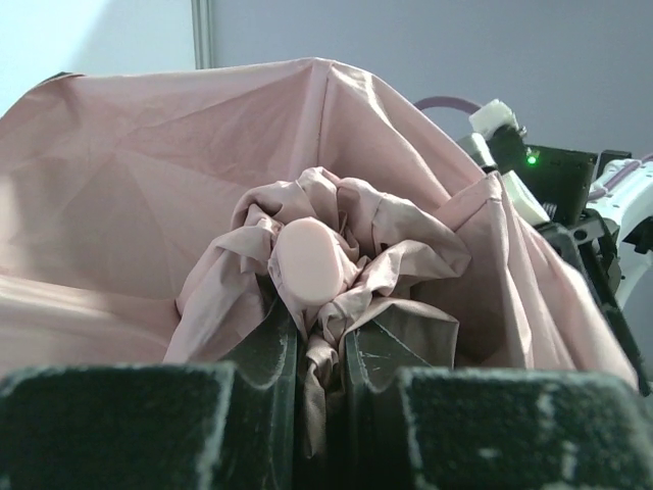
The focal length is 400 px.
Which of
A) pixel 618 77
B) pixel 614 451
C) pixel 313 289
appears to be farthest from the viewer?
pixel 618 77

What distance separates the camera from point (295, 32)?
807 millimetres

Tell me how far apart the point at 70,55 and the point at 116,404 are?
0.815m

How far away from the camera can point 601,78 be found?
2.137 feet

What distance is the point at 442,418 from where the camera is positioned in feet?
0.102

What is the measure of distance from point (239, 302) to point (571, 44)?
76.7 centimetres

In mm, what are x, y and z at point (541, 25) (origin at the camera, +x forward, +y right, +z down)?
(658, 354, -360)

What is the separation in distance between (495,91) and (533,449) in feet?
2.601

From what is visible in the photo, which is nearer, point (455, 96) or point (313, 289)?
point (313, 289)

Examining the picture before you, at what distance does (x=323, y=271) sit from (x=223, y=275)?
3.2 centimetres

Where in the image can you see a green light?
[532, 158]

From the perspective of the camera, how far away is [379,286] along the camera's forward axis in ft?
0.348

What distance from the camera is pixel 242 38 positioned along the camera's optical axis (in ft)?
2.801

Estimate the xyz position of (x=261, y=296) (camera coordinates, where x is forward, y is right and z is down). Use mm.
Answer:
(114, -19, 16)

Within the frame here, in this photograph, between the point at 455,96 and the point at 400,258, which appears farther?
the point at 455,96

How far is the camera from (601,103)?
0.662 m

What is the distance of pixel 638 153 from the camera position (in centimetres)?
66.7

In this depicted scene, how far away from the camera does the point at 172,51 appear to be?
0.831 metres
